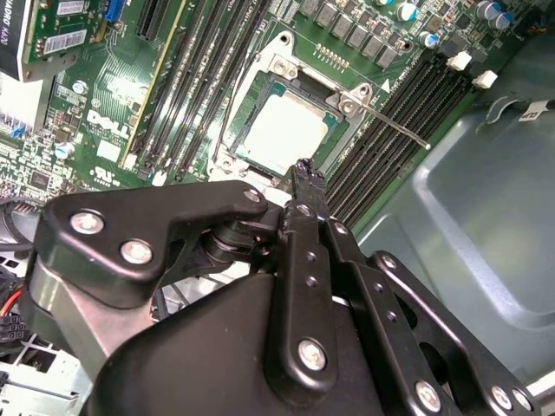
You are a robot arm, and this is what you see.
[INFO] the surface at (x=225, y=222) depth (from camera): 0.106 m
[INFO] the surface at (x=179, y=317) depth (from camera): 0.066 m
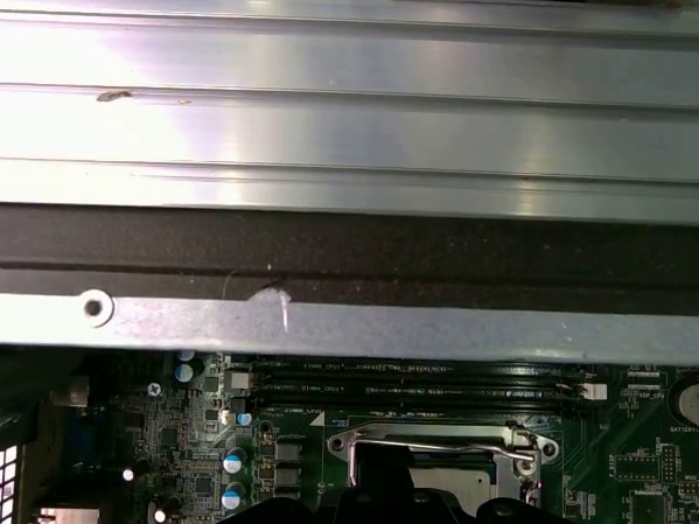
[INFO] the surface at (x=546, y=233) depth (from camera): 0.060 m
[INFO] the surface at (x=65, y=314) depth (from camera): 0.060 m
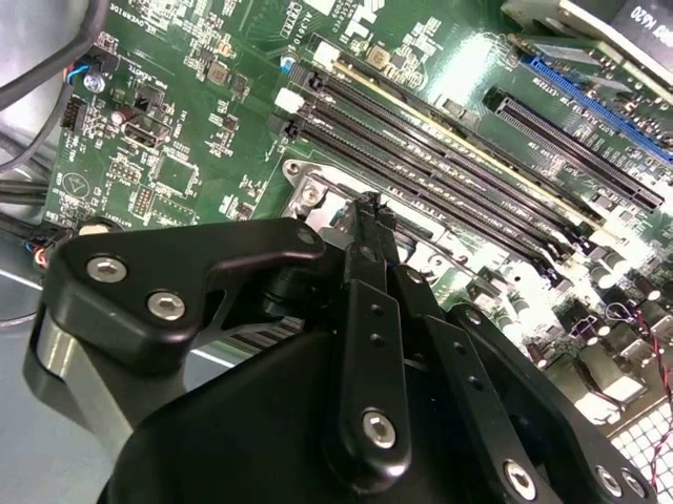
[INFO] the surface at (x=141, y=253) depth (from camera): 0.079 m
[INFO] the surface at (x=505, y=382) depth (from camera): 0.100 m
